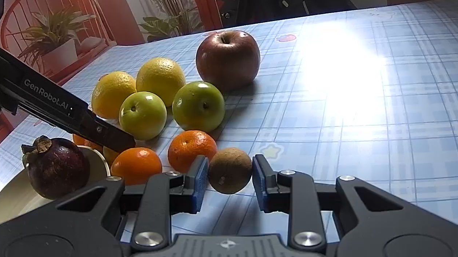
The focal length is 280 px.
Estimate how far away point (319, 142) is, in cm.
19.7
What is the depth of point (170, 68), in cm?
29.2
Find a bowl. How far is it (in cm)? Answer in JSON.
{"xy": [12, 200], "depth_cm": 21.7}
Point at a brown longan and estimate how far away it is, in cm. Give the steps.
Location: (230, 171)
Edges: (230, 147), (230, 194)
Apparent size = 194 − 147 = 47 px
Real size ≈ 2.4 cm
Depth = focal length × real size ÷ apparent size = 280 × 2.4 ÷ 47 = 14.3 cm
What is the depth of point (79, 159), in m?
0.217
